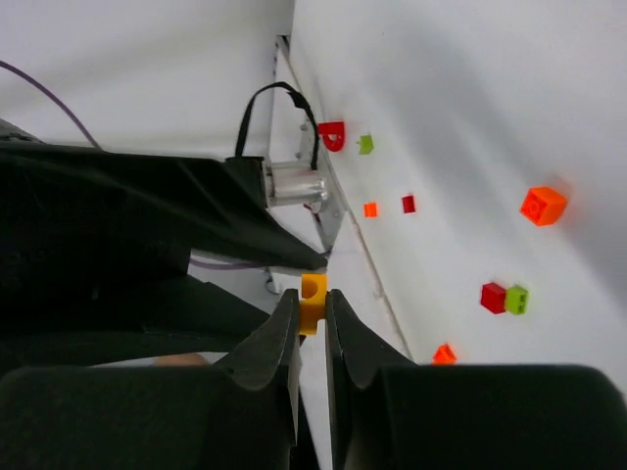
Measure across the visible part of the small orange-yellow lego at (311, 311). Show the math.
Physical size ≈ 2.3 cm
Opposite edges: (310, 335), (315, 274)
Size in pixels = sqrt((315 - 310)^2 + (335 - 274)^2) = 61 px
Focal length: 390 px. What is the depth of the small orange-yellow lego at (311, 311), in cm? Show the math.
Distance = focal length * physical size / size in pixels = 390 * 2.3 / 61 = 14.7 cm
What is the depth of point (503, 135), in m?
0.245
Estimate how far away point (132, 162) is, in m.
0.152
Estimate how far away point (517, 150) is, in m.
0.235
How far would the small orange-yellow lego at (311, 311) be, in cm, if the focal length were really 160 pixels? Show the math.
Distance = focal length * physical size / size in pixels = 160 * 2.3 / 61 = 6.0 cm
